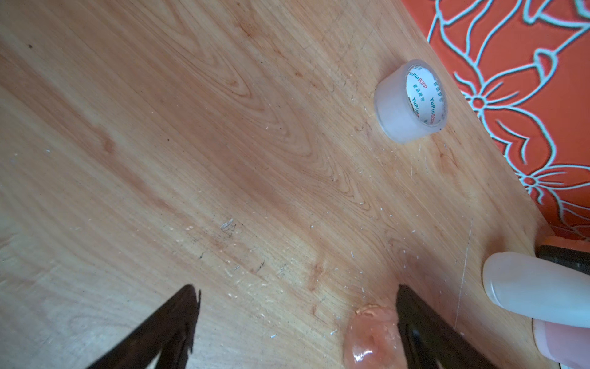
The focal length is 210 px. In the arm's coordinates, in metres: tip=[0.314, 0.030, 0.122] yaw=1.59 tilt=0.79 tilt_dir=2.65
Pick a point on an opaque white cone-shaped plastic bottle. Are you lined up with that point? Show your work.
Opaque white cone-shaped plastic bottle: pixel (537, 288)
Spot straight below the gripper: (247, 260)
Gap right in the picture ≈ 0.391 m
Gap up in the picture ≈ -0.055 m
Picture right, in the arm's axes = (cos(yaw), sin(yaw)) = (cos(1.59), sin(1.59)) = (-0.019, 1.000)
Picture up, in the arm's axes = (-sin(yaw), cos(yaw)) = (-1.000, -0.019)
Move = gap right × picture right + gap up × picture up = 0.391 × (-0.019, 1.000) + (-0.055) × (-1.000, -0.019) = (0.048, 0.392) m
Goal = tip + move = (0.314, 0.030) + (0.048, 0.392) = (0.362, 0.422) m
Distance to move = √(0.048² + 0.392²) = 0.395 m
Lined up (within 0.02 m)? 0.395 ≥ 0.02, so no
